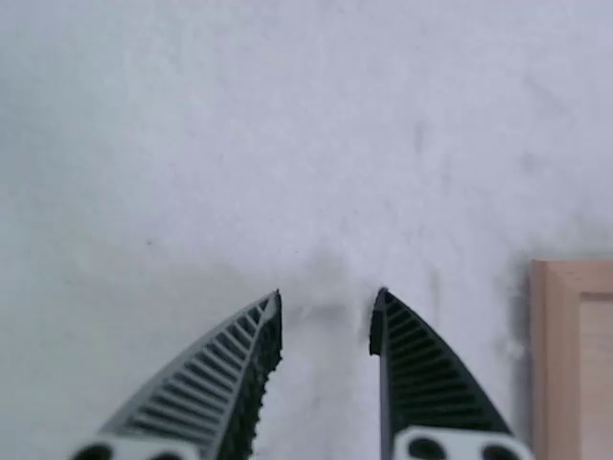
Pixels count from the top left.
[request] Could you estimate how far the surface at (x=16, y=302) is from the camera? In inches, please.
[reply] 5.5 inches
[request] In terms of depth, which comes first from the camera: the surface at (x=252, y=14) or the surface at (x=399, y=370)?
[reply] the surface at (x=399, y=370)
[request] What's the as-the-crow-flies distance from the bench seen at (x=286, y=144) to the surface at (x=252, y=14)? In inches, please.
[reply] 1.6 inches
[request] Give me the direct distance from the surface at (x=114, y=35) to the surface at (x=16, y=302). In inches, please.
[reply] 3.6 inches
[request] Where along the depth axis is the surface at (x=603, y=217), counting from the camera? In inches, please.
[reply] 5.1 inches
